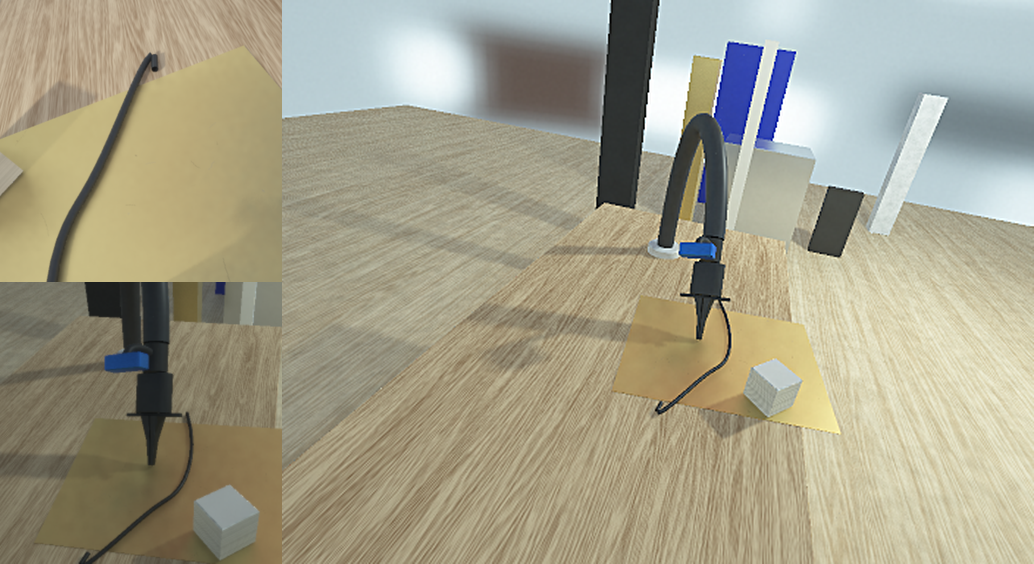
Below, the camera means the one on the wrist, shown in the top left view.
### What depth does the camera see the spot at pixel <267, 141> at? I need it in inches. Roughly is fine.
about 7 in

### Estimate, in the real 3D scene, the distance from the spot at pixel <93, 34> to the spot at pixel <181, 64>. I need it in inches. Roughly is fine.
about 5 in

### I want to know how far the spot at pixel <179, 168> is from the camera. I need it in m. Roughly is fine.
about 0.19 m

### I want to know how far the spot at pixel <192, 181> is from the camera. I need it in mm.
about 177 mm

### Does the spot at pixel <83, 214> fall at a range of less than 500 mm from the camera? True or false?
true

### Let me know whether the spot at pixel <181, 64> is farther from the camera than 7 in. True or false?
true

